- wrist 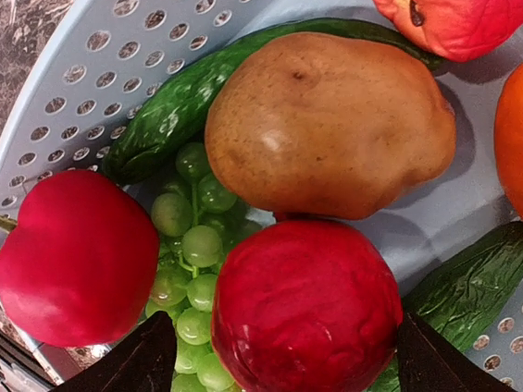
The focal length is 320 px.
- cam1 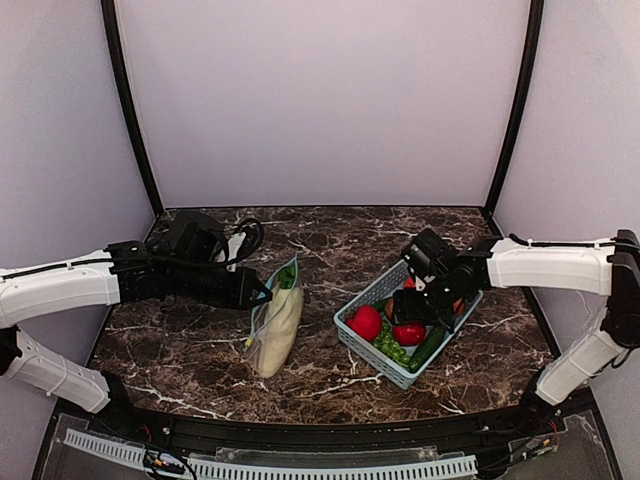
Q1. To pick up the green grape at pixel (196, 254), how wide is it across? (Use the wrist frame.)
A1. 1.7 centimetres

